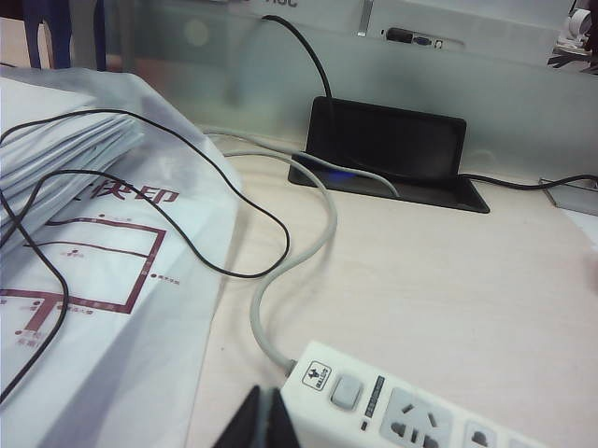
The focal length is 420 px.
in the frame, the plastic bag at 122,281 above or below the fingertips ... Above.
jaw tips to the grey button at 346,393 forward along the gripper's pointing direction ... 4 in.
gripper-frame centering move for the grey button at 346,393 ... 1 in to the right, then 5 in down.
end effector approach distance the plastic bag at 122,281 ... 7 in.
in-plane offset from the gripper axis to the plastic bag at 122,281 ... 5 in to the left, then 4 in down.
